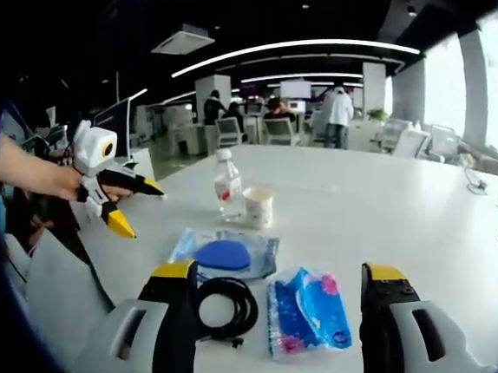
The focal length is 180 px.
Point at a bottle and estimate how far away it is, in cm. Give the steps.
Position in the image: (227, 184)
Opposite edges: (215, 187), (240, 182)
Span in pixels = sqrt((240 - 215)^2 + (187 - 182)^2) = 25 px
Physical span: about 5.8 cm
Depth = focal length * physical span / span in pixels = 180 * 5.8 / 25 = 41.8 cm
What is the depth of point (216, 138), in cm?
344.9
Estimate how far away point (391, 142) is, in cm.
266.2
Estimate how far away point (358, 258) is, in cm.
30.2
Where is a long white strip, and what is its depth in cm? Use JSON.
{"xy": [312, 42], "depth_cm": 315.6}
